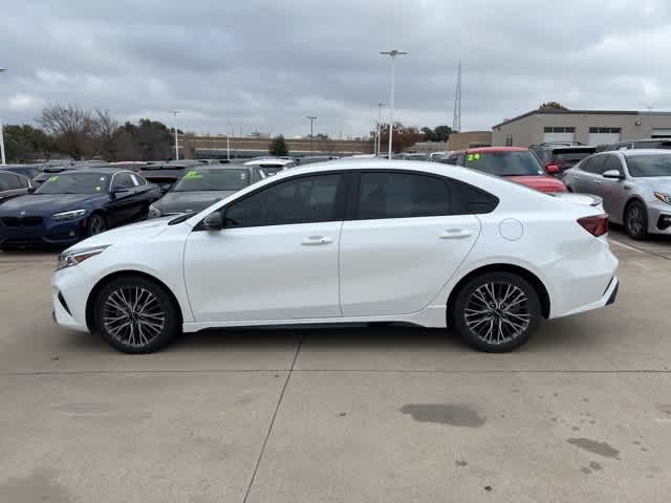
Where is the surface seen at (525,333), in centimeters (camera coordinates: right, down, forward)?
(159, 69, 460)

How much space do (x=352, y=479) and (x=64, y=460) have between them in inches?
66.5

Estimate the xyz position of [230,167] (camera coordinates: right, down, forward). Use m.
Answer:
(-2.05, -1.64, 10.73)

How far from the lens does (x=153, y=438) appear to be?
3.42 metres

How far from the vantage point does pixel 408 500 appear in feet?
9.11

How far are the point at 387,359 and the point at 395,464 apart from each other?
152 cm

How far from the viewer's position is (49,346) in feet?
17.0

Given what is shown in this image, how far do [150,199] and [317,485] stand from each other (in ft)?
35.7

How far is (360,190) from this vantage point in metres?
4.64

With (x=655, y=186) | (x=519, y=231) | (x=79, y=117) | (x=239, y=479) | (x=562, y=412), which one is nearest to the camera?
(x=239, y=479)

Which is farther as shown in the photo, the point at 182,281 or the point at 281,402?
the point at 182,281

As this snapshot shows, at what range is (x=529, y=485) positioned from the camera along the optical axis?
2865mm

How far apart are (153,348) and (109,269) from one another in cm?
78

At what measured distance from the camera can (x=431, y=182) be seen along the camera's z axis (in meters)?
4.66

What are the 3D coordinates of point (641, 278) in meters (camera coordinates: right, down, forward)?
(3.94, 0.35, 7.11)

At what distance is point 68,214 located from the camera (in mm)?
9781

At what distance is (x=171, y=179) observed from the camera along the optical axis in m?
15.2

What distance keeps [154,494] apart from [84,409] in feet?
4.17

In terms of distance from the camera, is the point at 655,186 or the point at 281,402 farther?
the point at 655,186

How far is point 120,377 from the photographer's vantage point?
14.3 feet

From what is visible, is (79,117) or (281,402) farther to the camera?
(79,117)

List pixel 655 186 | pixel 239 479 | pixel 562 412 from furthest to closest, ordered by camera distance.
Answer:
pixel 655 186, pixel 562 412, pixel 239 479

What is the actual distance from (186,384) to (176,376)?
182mm
